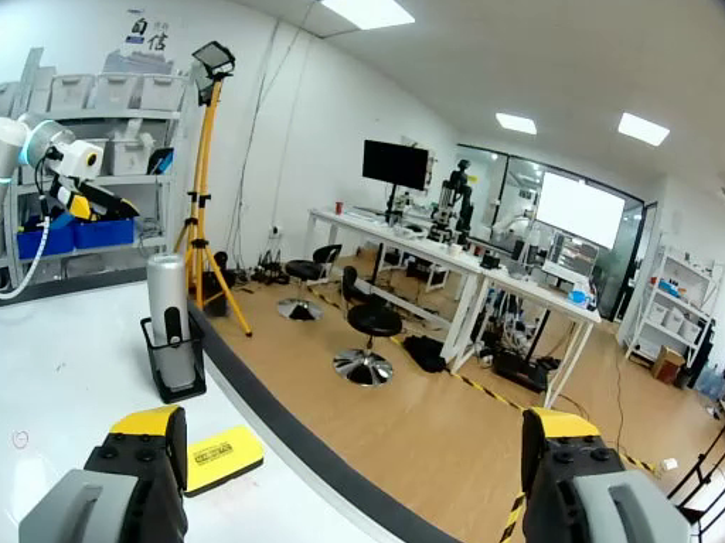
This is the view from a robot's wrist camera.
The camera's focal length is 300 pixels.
which of the point at (x=206, y=178) and the point at (x=306, y=296) does the camera see from farther away
=> Looks like the point at (x=306, y=296).
Depth to the point at (x=429, y=81), please. No need to be exact.
=> That's 3.4 m.
0.15 m: is the point at (x=142, y=357) farther than that from the camera?
=> yes
Let me check the distance from the point at (x=206, y=178) to the point at (x=142, y=357). No need to be exact.
=> Just about 1.5 m.
